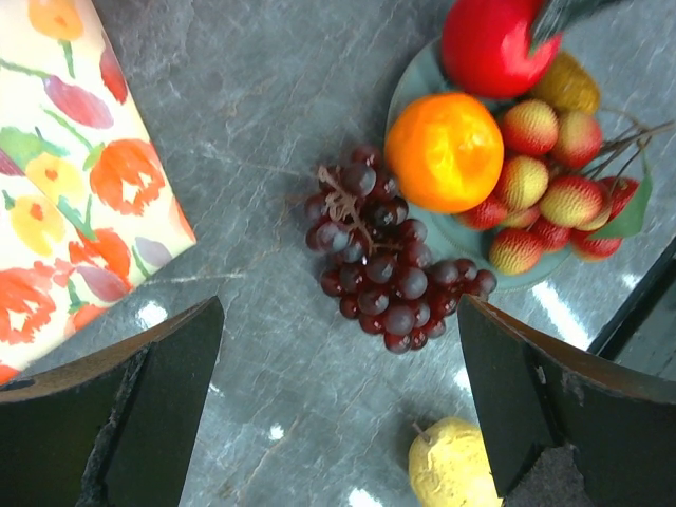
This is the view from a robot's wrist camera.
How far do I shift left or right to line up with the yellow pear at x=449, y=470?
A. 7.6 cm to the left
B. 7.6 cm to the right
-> B
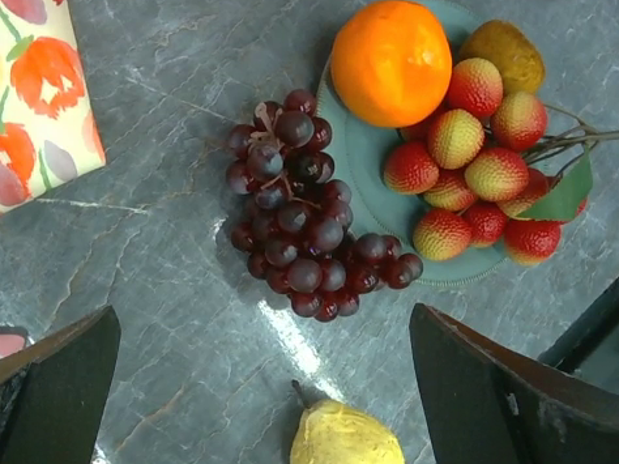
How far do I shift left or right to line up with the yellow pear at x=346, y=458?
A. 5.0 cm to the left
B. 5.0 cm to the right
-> B
